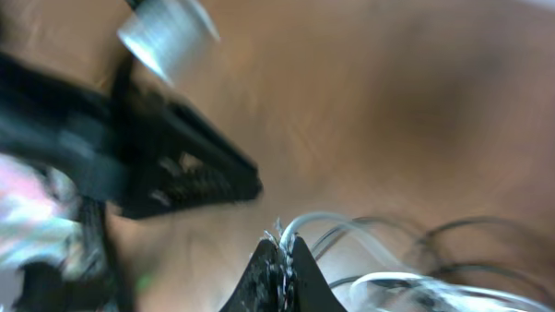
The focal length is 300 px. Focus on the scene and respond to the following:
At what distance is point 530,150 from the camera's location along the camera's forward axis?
0.302 m

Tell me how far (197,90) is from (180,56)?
46.6 cm

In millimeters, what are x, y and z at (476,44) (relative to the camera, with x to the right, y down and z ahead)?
(242, -135, 363)

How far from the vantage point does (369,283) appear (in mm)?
336

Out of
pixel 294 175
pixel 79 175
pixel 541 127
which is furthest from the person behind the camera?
pixel 294 175

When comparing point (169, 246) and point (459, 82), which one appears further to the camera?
point (169, 246)

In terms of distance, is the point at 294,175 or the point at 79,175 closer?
the point at 79,175

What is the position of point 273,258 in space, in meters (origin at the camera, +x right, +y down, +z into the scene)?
(-0.001, 0.028, 0.082)

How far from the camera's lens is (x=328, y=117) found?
433 mm

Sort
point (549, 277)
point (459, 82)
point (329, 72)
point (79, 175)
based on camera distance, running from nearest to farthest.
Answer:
1. point (79, 175)
2. point (549, 277)
3. point (459, 82)
4. point (329, 72)

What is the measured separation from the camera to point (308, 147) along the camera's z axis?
0.434 m

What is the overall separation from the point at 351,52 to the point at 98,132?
0.389 m

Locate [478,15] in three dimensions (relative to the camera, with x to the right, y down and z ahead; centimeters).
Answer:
(25.2, -17.7, 37.4)

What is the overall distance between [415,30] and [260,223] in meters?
0.345

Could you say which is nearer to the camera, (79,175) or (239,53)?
(79,175)

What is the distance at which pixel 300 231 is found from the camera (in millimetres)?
398

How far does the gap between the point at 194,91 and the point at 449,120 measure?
0.466 metres

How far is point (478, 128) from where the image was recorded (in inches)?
13.09

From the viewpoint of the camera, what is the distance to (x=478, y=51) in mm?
359

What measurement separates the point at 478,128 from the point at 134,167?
0.349 m

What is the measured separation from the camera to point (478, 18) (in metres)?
0.372

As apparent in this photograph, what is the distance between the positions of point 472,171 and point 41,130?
0.375 meters

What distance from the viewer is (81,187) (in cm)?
15.8
